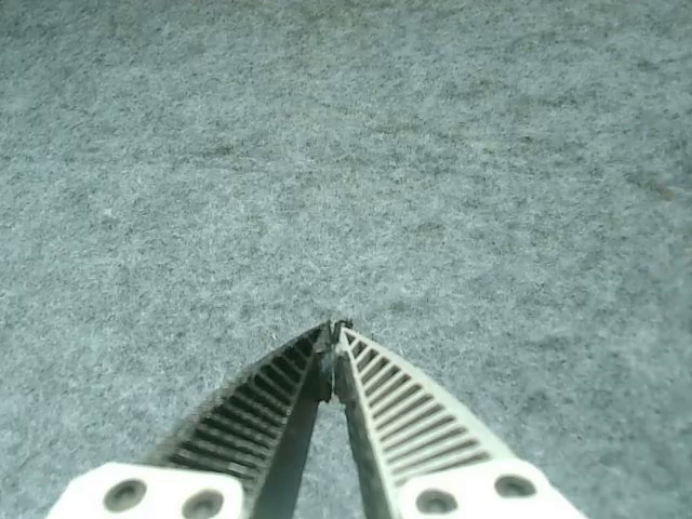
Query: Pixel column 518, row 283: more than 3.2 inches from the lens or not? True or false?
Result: true
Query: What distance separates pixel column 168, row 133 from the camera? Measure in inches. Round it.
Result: ~9 inches
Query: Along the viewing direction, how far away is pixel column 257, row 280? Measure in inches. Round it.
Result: ~7 inches
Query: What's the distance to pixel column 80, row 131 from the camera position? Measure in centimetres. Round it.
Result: ~24 centimetres
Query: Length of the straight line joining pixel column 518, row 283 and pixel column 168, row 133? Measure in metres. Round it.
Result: ~0.17 metres
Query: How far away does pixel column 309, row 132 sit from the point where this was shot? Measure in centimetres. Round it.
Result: ~21 centimetres
